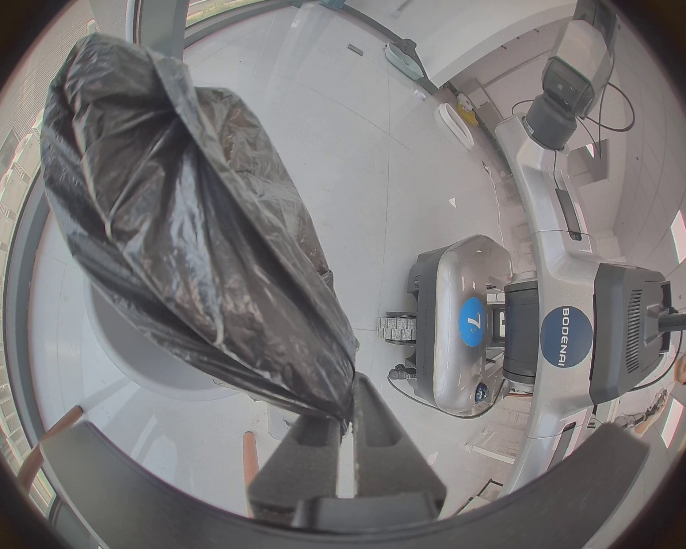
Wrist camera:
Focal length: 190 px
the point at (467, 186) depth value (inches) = 42.7
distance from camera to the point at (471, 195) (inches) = 43.0
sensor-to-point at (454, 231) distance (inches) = 32.9
